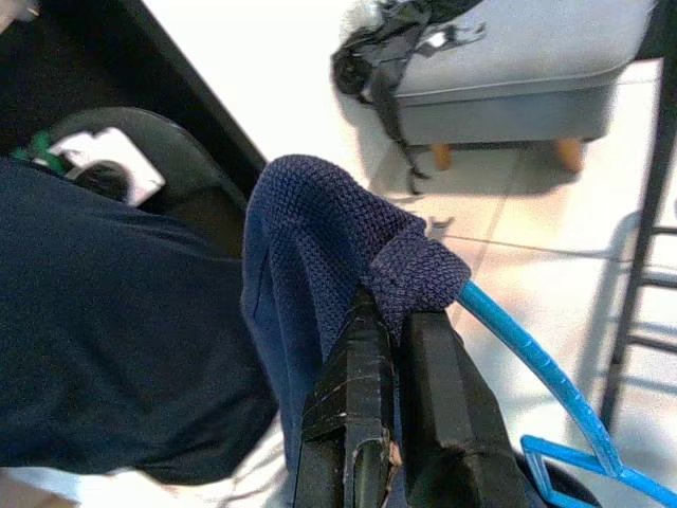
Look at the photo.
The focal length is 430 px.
> I need to know: is the knitted garment at (316, 242) nearer the camera than the spot at (478, 230) is? Write 1 for yes and 0 for no.
1
> Let me know whether the spot at (244, 458) is farther from the camera than 300 mm. Write 1 for yes and 0 for no.
1
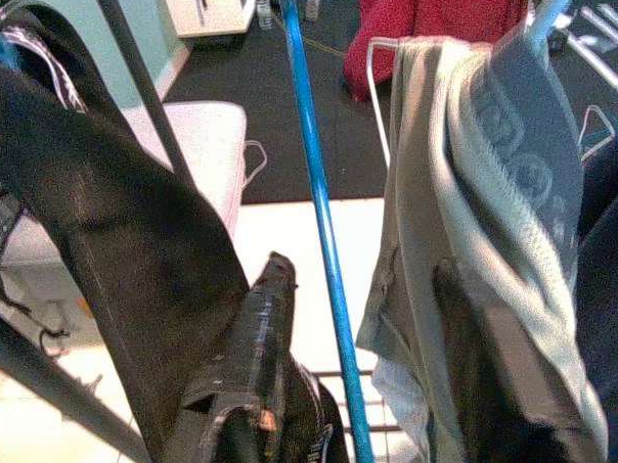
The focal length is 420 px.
> I need to know: is the spot at (200, 381) nearer the camera than the spot at (52, 385) is? Write 1 for yes and 0 for no.
1
> Let me know whether the spot at (530, 167) is farther from the camera than 50 mm. Write 1 for yes and 0 for no.
1
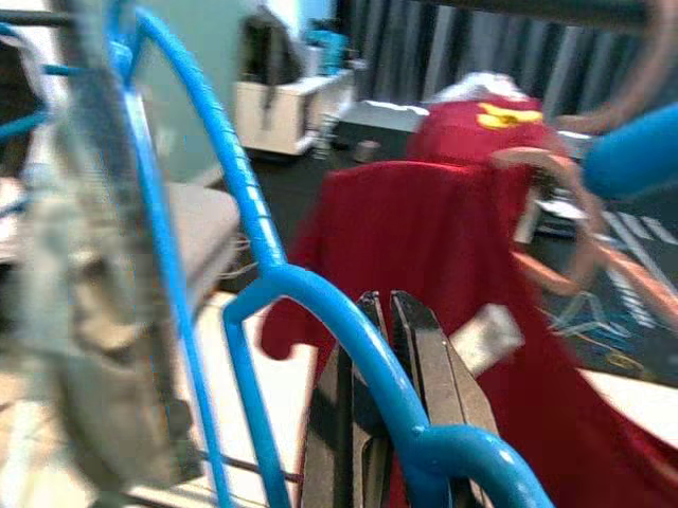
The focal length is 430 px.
> Let me know whether the spot at (491, 434) is farther from the camera than 100 mm. Write 1 for yes and 0 for no.
0
